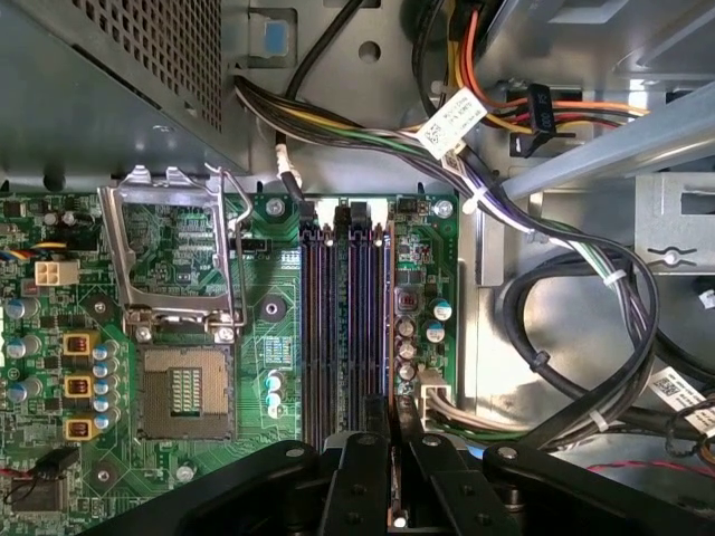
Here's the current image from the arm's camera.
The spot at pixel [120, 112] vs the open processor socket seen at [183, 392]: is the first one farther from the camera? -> nope
